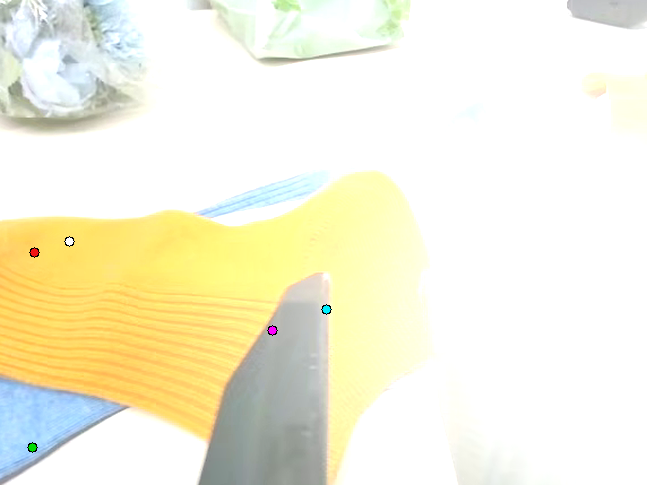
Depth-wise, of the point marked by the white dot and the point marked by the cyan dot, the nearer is the point marked by the cyan dot.
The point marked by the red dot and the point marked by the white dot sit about 1.3 cm from each other.
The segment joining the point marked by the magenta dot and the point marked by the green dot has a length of 10.0 cm.
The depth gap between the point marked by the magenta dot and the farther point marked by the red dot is 10.4 cm.
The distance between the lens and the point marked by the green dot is 12.4 cm.
